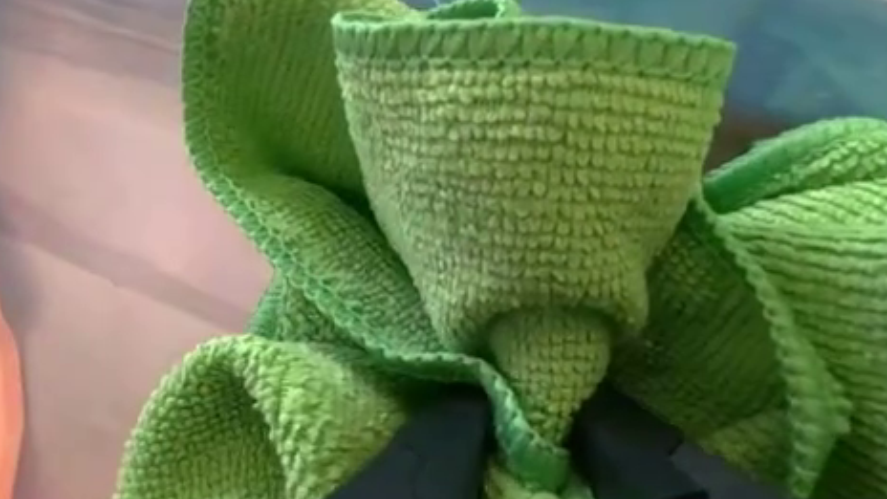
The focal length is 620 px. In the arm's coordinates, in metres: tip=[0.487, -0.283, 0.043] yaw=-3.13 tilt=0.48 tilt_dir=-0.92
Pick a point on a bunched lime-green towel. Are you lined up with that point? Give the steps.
Bunched lime-green towel: pixel (536, 222)
Going straight down, the gripper lands at: (527, 387)
Error right in the image ≈ 0.007 m
Error up in the image ≈ 0.025 m
Image right, in the arm's axes = (cos(yaw), sin(yaw)) = (cos(-3.13), sin(-3.13)) = (-1.000, -0.012)
Image up, in the arm's axes = (-sin(yaw), cos(yaw)) = (0.012, -1.000)
Move = error right · image right + error up · image up = 0.007 · (-1.000, -0.012) + 0.025 · (0.012, -1.000) = (-0.007, -0.025) m
New position = tip + move = (0.487, -0.283) + (-0.007, -0.025) = (0.480, -0.308) m
Distance to move = √((-0.007)² + (-0.025)²) = 0.026 m
Lined up (within 0.02 m)? 0.026 ≥ 0.02, so no
